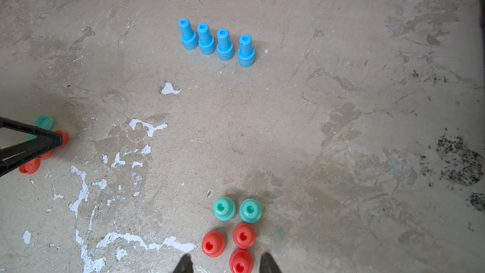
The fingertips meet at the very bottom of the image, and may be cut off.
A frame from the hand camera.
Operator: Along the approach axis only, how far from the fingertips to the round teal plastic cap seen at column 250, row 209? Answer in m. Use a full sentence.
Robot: The fingertips would draw level with the round teal plastic cap seen at column 250, row 209 after a forward move of 0.102 m.
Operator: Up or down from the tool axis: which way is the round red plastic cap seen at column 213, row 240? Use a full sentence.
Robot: In the tool frame, the vertical direction toward the round red plastic cap seen at column 213, row 240 is down.
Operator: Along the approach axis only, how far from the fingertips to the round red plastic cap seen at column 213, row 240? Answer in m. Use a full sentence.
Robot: The fingertips would draw level with the round red plastic cap seen at column 213, row 240 after a forward move of 0.080 m.
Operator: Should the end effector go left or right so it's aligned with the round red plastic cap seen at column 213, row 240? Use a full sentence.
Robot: To center on the round red plastic cap seen at column 213, row 240, the arm must translate left.
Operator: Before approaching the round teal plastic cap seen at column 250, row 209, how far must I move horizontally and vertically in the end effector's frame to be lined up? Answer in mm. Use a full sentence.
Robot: Aligning the claw with the round teal plastic cap seen at column 250, row 209 in the end effector's frame takes 26 mm to the right and 56 mm down.
